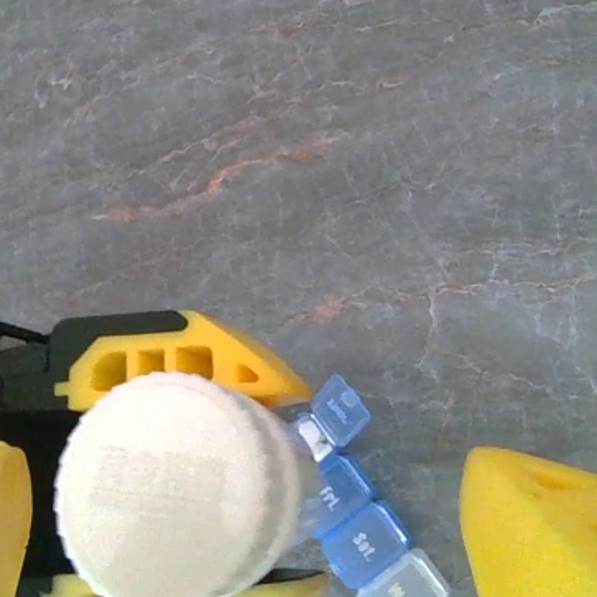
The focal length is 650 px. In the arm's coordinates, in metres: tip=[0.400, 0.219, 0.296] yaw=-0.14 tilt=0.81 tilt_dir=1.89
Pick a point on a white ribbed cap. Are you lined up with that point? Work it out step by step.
White ribbed cap: at (180, 484)
Going straight down, the gripper lands at: (300, 464)
Gap right in the picture ≈ -0.019 m
Gap up in the picture ≈ -0.003 m
Picture right, in the arm's axes = (cos(yaw), sin(yaw)) = (cos(-0.14), sin(-0.14)) = (0.990, -0.140)
Picture up, in the arm's axes = (-sin(yaw), cos(yaw)) = (0.140, 0.990)
Move = gap right × picture right + gap up × picture up = -0.019 × (0.990, -0.140) + (-0.003) × (0.140, 0.990) = (-0.019, 0.000) m
New position = tip + move = (0.400, 0.219) + (-0.019, 0.000) = (0.381, 0.219) m
Distance to move = √((-0.019)² + 0.000²) = 0.019 m
Lined up (within 0.02 m)? 0.019 < 0.02, so yes
